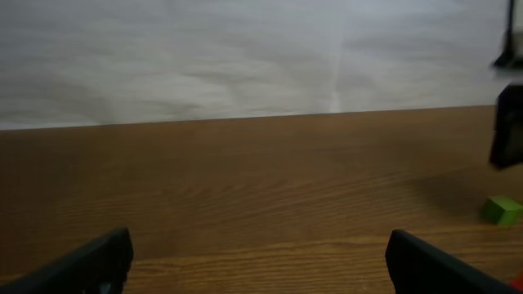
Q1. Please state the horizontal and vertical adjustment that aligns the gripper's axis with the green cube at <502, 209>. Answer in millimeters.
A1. It's 296 mm to the right and 142 mm down in the gripper's frame.

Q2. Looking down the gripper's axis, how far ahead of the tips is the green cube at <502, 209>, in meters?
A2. 0.209 m in the pointing direction.

